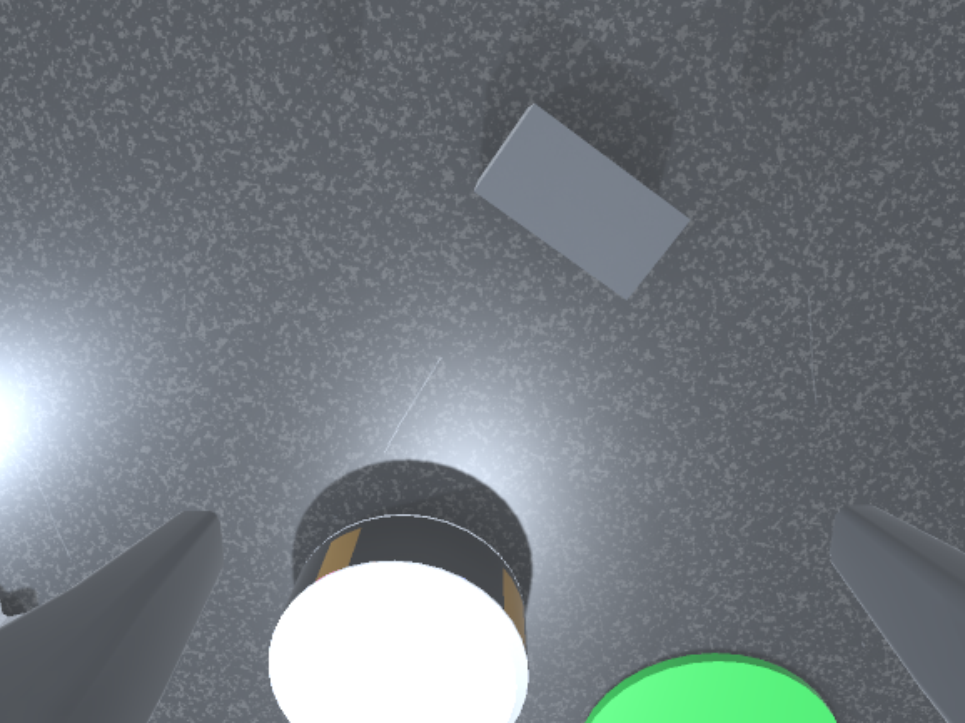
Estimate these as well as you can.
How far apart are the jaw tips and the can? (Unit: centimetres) Estimated at 12.0 centimeters.
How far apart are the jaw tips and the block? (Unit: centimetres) Estimated at 8.9 centimeters.
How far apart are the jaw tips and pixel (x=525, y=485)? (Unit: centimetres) Estimated at 12.5 centimeters.
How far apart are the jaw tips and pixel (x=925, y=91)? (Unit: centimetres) Estimated at 17.9 centimeters.
